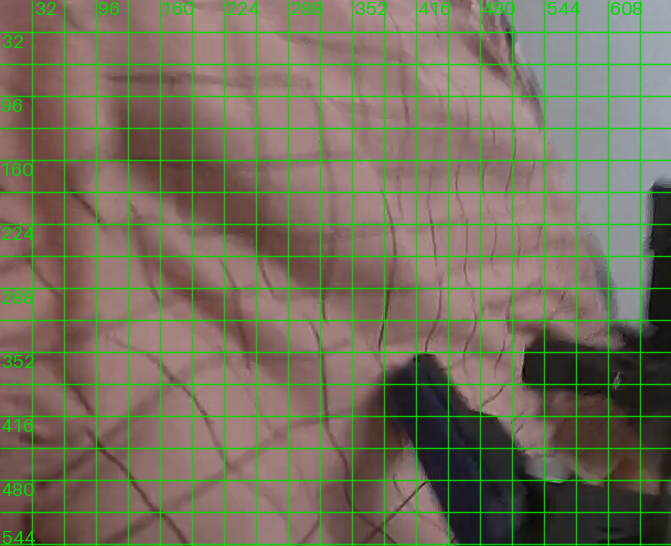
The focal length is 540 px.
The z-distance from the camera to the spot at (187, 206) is 94 millimetres.
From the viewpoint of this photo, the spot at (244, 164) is 96 millimetres away.
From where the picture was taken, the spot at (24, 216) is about 77 millimetres away.
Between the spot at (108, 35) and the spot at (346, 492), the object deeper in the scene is the spot at (346, 492).
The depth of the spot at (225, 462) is 83 millimetres.
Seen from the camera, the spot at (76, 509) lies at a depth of 69 millimetres.
